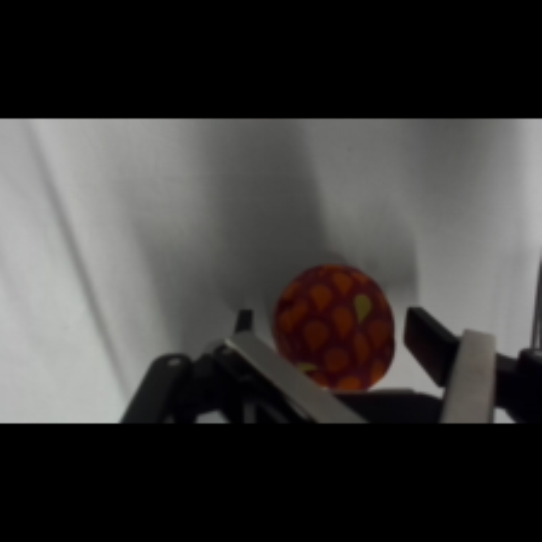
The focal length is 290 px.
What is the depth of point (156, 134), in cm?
15.5
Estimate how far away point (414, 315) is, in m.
0.136
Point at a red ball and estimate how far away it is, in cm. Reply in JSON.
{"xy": [335, 325], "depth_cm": 13.2}
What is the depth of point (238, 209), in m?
0.165
